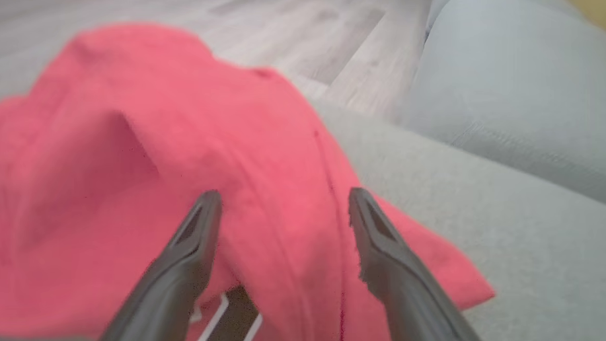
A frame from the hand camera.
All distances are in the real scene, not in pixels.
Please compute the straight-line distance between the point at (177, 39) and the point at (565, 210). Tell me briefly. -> About 12.3 inches.
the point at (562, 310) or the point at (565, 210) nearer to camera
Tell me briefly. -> The point at (562, 310) is in front.
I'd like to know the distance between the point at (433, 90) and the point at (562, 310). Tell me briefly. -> Close to 19.1 inches.
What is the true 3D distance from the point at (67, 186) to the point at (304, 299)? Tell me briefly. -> Close to 3.3 inches.
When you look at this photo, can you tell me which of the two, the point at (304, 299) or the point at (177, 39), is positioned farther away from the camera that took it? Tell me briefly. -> The point at (177, 39) is the more distant one.
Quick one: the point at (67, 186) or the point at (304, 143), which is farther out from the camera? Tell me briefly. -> Looks like the point at (304, 143).
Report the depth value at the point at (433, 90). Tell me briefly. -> I'd estimate 23.8 inches.
